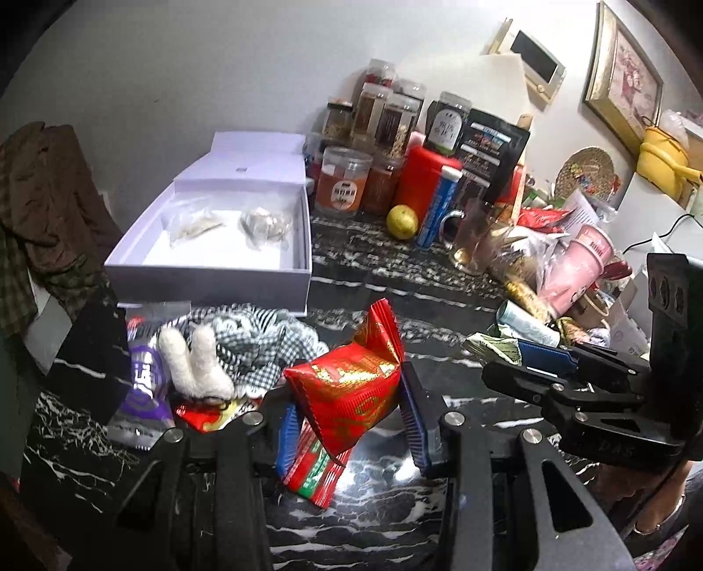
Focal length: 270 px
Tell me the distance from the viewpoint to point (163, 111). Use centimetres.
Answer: 43.9
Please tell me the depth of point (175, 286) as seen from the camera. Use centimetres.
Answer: 22.1
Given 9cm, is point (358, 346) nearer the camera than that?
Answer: No
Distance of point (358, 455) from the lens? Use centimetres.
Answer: 18.6
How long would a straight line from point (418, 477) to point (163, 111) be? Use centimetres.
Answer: 86.4
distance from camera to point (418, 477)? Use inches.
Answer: 7.0
